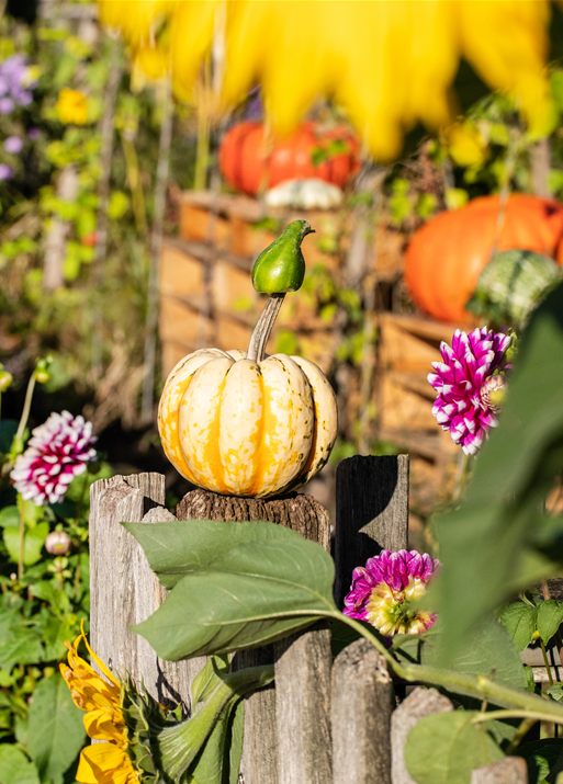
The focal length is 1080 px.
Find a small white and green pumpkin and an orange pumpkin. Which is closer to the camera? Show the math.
Small white and green pumpkin: at (252, 400), depth ≈ 67.2 cm
Orange pumpkin: at (286, 156), depth ≈ 186.4 cm
Comparison: 67.2 < 186.4
Closer to the camera: small white and green pumpkin
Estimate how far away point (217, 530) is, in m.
0.576
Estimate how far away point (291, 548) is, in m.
0.552
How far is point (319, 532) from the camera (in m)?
0.688
